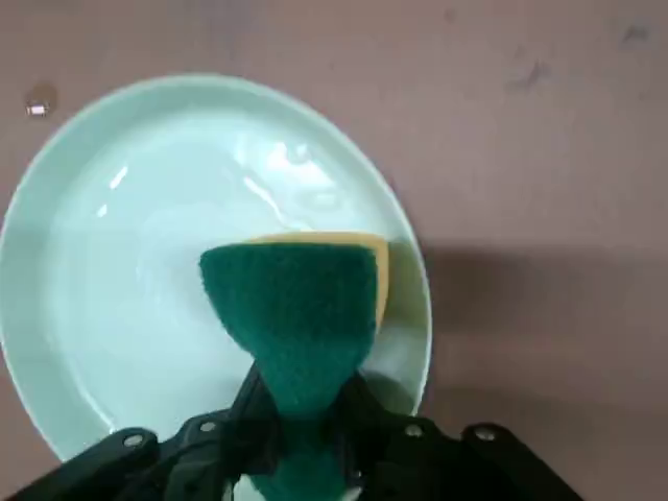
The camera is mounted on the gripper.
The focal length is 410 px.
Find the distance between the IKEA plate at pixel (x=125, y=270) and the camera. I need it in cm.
roughly 17.9 cm
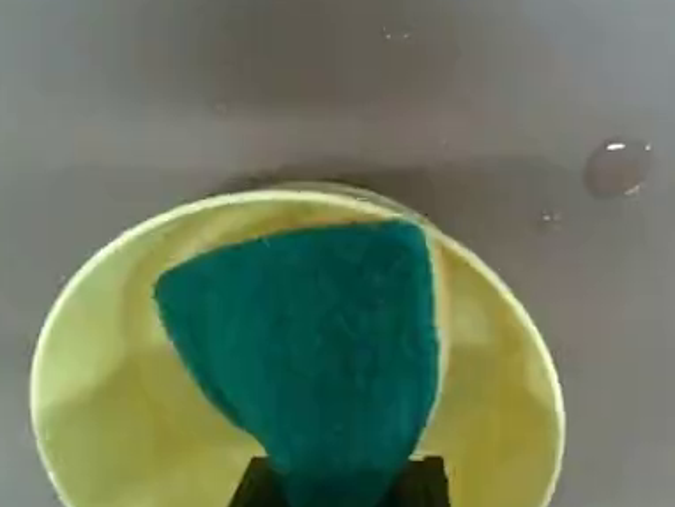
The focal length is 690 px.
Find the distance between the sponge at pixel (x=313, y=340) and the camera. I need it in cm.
roughly 12.5 cm
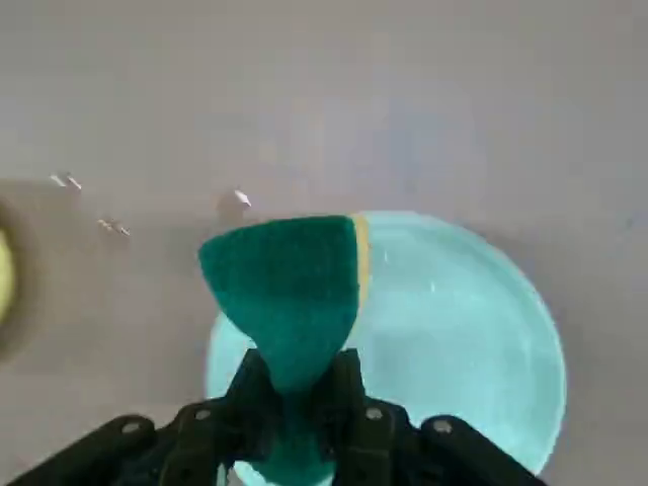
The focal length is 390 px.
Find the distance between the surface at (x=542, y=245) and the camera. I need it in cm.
roughly 20.8 cm
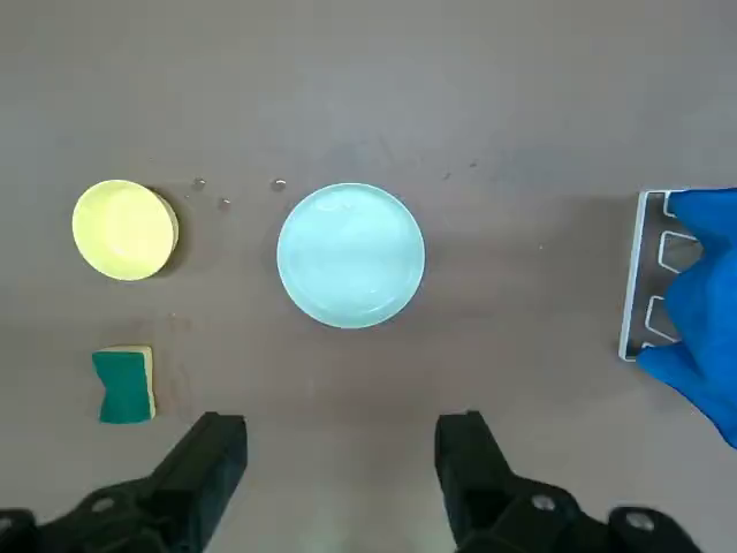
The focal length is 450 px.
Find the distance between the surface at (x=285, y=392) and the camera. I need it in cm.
roughly 61.8 cm
